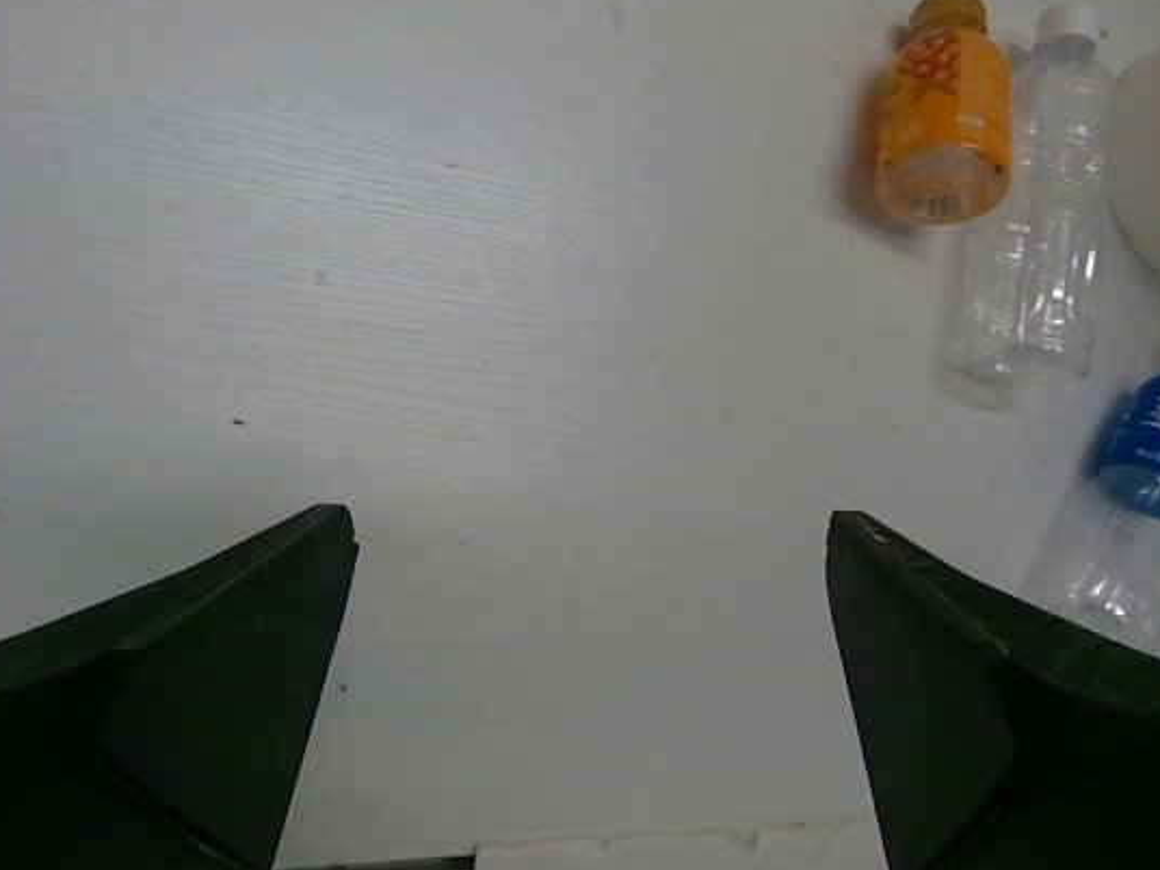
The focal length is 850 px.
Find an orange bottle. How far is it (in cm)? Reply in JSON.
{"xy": [946, 94], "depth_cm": 39.9}
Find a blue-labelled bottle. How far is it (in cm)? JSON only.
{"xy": [1111, 574], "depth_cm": 51.1}
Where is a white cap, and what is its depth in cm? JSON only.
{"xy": [1068, 18], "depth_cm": 46.2}
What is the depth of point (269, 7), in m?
0.333
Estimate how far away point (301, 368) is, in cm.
33.8
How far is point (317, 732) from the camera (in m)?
0.339
